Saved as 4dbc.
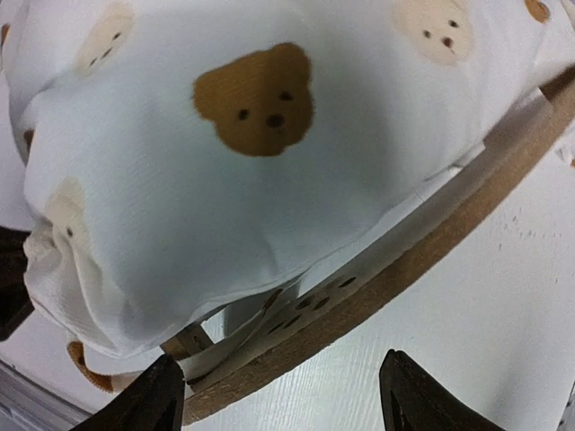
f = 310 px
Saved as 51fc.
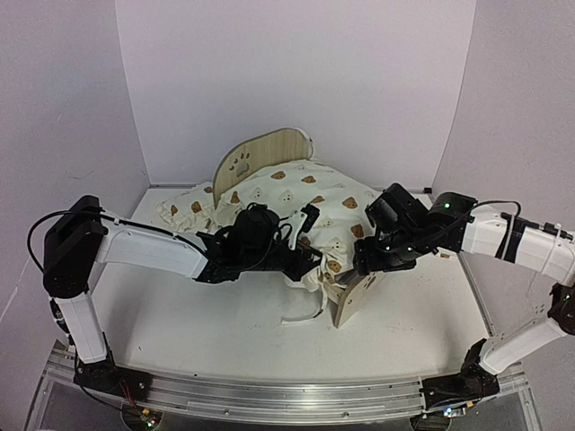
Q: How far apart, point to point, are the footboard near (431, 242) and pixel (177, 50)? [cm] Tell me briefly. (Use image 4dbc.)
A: The distance is about 11.8 cm.
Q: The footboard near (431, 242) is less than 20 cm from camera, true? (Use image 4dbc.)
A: Yep.
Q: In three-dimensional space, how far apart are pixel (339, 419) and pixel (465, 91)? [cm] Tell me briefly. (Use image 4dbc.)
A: Straight line: 28.5 cm.
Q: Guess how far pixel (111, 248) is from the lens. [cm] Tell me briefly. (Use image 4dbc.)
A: The depth is 8.3 cm.
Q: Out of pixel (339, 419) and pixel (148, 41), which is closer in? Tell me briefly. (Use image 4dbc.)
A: Pixel (148, 41) is closer.
